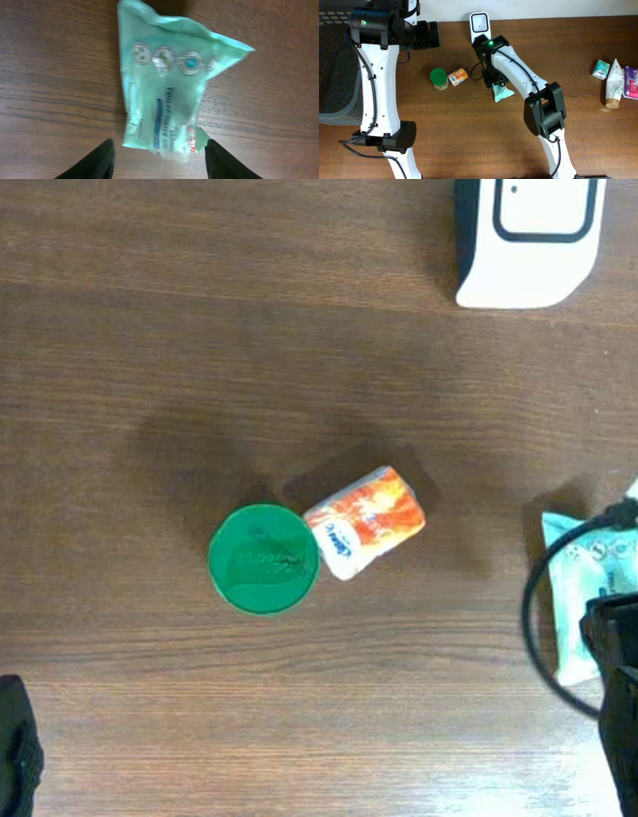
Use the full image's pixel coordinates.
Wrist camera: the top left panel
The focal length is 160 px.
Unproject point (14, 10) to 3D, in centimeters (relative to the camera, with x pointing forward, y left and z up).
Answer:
(10.5, 9.4, 5.1)

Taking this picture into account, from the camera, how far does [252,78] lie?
0.520ft

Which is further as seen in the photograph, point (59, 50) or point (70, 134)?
point (70, 134)

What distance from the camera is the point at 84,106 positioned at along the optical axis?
0.472ft

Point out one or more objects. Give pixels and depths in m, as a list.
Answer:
- green packet [169,89]: 0.098 m

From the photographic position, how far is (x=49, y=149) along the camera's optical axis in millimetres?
159

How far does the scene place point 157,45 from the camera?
0.10m

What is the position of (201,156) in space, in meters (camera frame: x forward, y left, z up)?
(0.200, -0.054, -0.084)

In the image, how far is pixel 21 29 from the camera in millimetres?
110

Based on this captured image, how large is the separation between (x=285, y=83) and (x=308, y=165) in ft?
0.59

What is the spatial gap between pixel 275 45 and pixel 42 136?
0.23 meters

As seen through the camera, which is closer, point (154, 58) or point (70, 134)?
point (154, 58)

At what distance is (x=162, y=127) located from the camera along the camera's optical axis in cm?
10.1

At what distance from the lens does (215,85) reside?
15.5 cm

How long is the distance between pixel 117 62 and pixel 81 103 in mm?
50

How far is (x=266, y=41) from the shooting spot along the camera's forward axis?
143 mm

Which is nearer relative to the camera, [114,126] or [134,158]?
[114,126]

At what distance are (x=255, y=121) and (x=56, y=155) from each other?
0.22 metres
